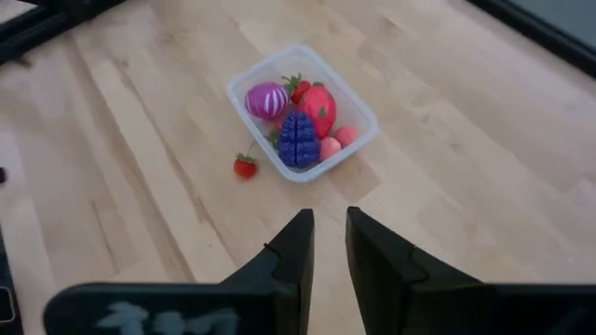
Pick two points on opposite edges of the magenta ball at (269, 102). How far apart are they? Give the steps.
Physical size ≈ 4.6 cm
Opposite edges: (253, 87), (280, 113)
Size in pixels = √((280 - 253)² + (113 - 87)²) = 37 px
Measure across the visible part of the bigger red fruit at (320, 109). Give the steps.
Physical size ≈ 5.3 cm
Opposite edges: (307, 90), (332, 126)
Size in pixels = √((332 - 307)² + (126 - 90)²) = 44 px
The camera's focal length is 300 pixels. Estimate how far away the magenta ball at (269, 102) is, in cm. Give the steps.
Distance from the camera = focal length · physical size / size in pixels = 300 · 4.6 / 37 = 37.3 cm
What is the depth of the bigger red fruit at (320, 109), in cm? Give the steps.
Distance from the camera = focal length · physical size / size in pixels = 300 · 5.3 / 44 = 36.1 cm
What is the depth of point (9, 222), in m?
0.39
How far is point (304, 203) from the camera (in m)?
0.35
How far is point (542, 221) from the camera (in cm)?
31.3
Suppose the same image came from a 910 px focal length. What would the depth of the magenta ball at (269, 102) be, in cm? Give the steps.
Distance from the camera = focal length · physical size / size in pixels = 910 · 4.6 / 37 = 113.1 cm
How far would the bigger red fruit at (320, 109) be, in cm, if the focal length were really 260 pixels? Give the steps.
Distance from the camera = focal length · physical size / size in pixels = 260 · 5.3 / 44 = 31.3 cm
